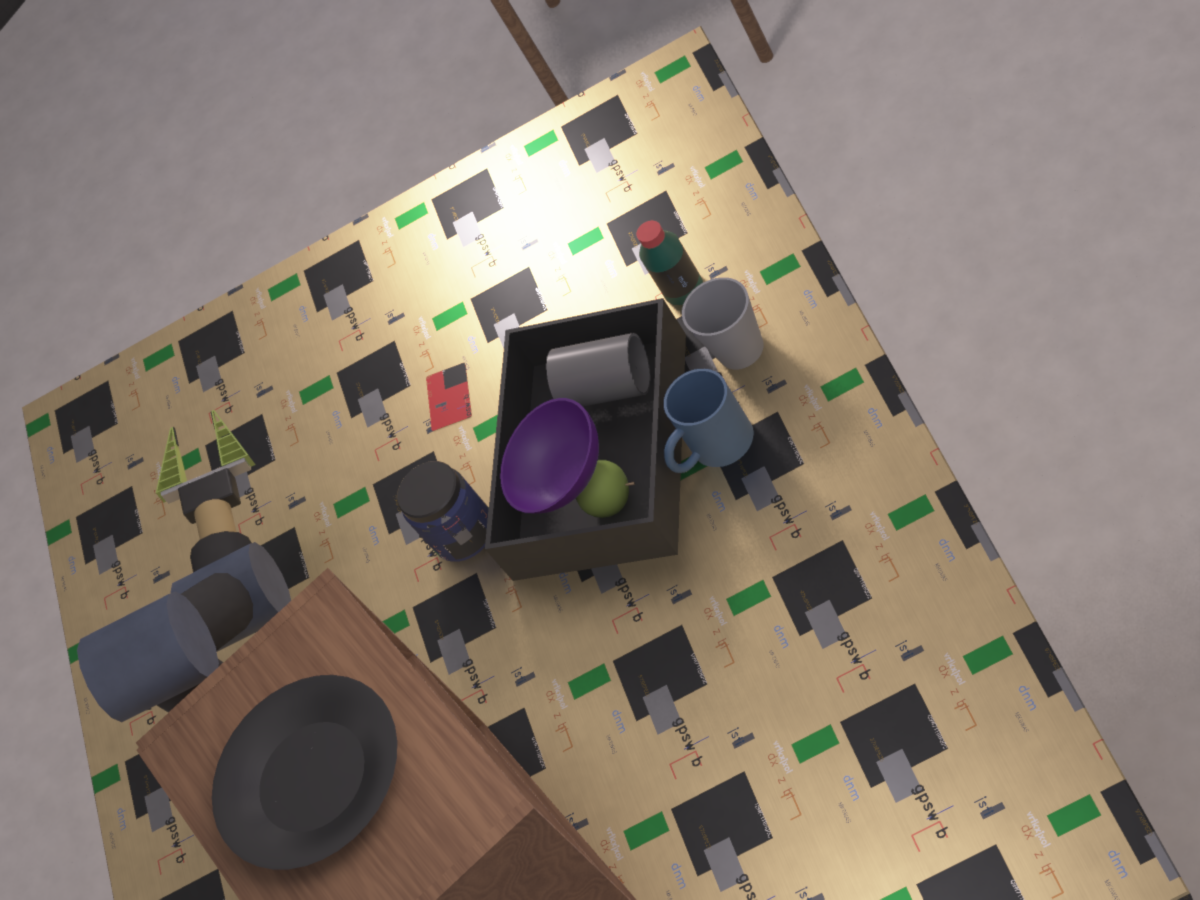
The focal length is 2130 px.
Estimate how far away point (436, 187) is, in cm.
280.5
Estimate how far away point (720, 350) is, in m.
2.408
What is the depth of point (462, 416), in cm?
257.3
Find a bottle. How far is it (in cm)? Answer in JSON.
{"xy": [667, 263], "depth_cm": 247.1}
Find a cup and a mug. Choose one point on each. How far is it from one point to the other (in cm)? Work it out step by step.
Cup: pixel (724, 322), depth ≈ 246.2 cm
Mug: pixel (706, 421), depth ≈ 231.4 cm
Gap across the image ≈ 12.0 cm
Depth gap = 246.2 − 231.4 = 14.8 cm
Straight-line distance = √(gap across the image² + depth gap²) = √(12.0² + 14.8²) = 19.1 cm
